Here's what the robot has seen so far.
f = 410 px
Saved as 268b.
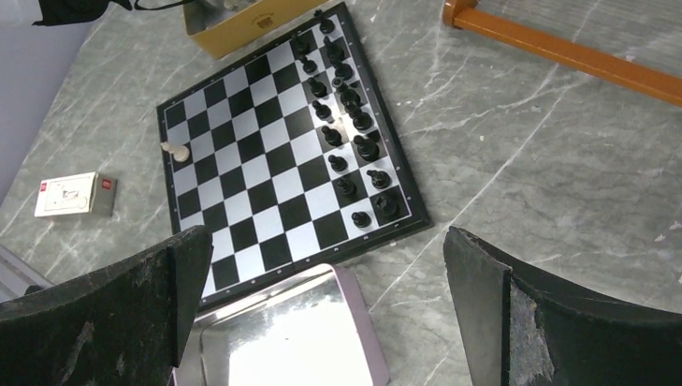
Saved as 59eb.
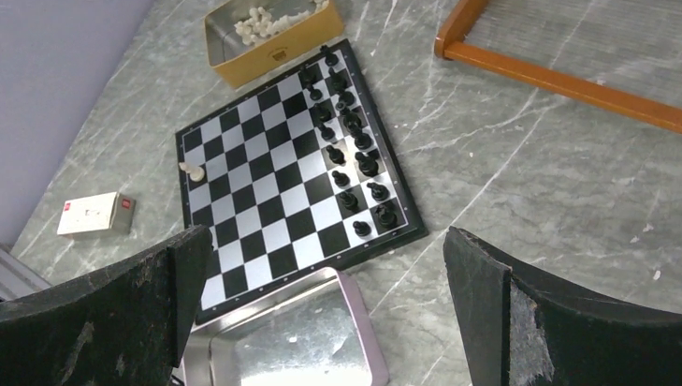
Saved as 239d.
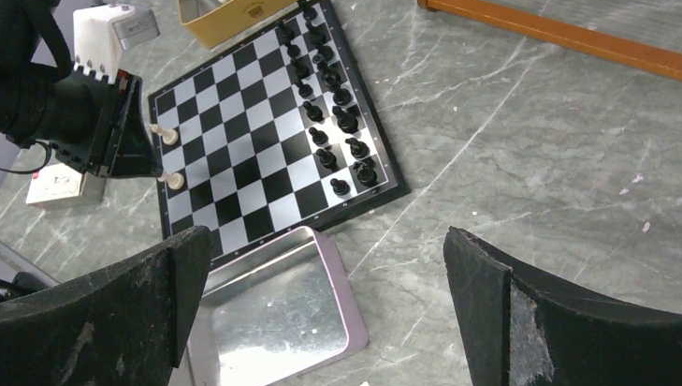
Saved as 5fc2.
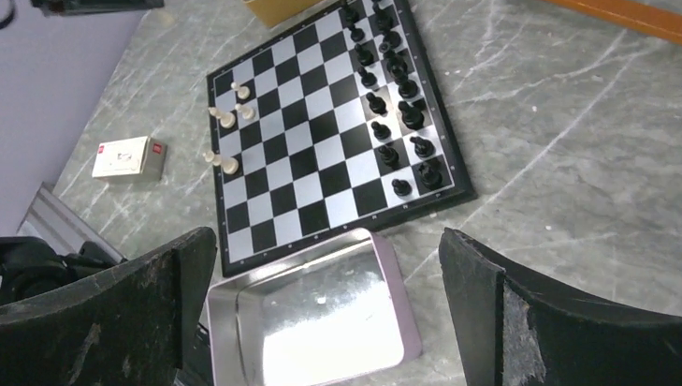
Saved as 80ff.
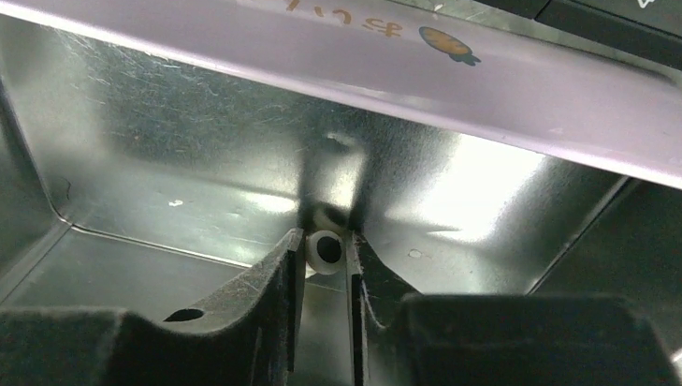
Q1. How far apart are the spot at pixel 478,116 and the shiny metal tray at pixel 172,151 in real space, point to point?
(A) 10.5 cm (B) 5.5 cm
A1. (A) 10.5 cm

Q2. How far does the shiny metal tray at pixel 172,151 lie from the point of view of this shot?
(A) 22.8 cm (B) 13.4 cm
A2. (B) 13.4 cm

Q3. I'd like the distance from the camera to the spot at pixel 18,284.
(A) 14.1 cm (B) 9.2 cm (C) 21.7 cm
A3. (A) 14.1 cm

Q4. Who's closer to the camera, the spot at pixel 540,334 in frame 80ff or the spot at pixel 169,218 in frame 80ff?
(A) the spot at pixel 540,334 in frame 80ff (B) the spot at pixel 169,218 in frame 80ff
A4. (A) the spot at pixel 540,334 in frame 80ff

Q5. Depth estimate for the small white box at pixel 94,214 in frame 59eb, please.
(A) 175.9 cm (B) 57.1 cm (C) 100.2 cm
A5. (B) 57.1 cm

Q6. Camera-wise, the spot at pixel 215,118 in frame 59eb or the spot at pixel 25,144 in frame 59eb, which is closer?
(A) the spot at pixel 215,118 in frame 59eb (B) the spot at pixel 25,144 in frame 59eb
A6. (A) the spot at pixel 215,118 in frame 59eb

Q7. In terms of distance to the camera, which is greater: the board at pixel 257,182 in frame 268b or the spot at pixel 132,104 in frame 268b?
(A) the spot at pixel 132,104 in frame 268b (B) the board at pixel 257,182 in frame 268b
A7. (A) the spot at pixel 132,104 in frame 268b

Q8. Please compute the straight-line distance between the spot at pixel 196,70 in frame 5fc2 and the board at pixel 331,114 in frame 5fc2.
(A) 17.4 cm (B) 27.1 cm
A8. (B) 27.1 cm

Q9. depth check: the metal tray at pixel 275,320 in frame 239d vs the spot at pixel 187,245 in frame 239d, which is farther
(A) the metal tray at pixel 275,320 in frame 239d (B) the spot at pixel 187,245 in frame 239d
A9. (A) the metal tray at pixel 275,320 in frame 239d

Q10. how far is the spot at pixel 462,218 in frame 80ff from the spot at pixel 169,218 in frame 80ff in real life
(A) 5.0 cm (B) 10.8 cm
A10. (B) 10.8 cm

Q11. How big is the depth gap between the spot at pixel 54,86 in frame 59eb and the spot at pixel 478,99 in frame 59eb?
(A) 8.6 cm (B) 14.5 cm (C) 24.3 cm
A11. (C) 24.3 cm

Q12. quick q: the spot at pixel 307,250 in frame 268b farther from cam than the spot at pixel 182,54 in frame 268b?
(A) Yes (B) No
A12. (B) No

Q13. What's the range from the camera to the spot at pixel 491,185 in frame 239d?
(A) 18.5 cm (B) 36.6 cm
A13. (B) 36.6 cm

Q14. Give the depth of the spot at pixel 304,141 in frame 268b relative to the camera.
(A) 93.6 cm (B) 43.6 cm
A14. (B) 43.6 cm

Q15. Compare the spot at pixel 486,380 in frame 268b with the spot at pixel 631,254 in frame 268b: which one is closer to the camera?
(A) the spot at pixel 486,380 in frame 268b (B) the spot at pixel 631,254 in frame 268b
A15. (A) the spot at pixel 486,380 in frame 268b

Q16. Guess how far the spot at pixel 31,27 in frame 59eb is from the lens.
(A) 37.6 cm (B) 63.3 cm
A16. (B) 63.3 cm

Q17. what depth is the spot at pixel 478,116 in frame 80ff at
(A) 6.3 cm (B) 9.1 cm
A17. (A) 6.3 cm

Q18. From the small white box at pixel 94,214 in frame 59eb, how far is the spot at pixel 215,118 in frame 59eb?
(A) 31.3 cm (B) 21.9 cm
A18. (B) 21.9 cm

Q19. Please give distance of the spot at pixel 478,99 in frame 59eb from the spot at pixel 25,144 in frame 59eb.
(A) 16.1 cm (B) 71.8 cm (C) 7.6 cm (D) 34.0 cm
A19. (B) 71.8 cm

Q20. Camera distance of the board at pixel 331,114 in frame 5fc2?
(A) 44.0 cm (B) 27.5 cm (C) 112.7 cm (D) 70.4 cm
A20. (A) 44.0 cm

